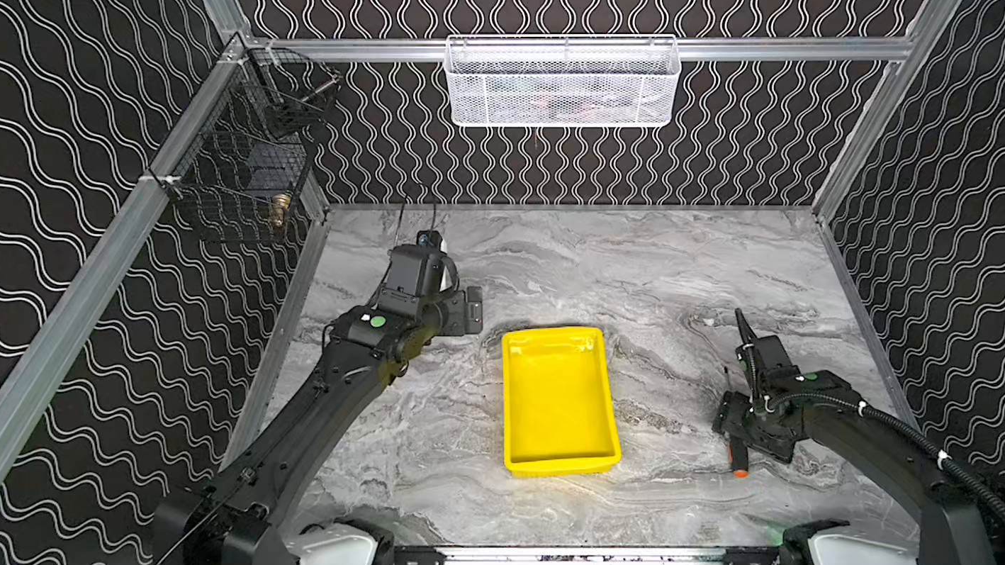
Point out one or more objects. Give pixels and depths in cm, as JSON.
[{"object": "aluminium corner frame post", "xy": [872, 129], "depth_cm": 106.7}]
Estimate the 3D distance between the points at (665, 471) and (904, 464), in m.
0.421
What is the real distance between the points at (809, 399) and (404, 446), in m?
0.626
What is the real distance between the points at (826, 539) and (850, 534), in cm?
2.8
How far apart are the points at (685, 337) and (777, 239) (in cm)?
35.2
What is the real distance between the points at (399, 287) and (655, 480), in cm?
53.2
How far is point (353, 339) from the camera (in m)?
0.549
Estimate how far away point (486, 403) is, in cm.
93.3
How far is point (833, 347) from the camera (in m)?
1.000
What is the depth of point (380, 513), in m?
0.820
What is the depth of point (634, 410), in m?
0.923
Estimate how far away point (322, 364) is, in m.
0.523
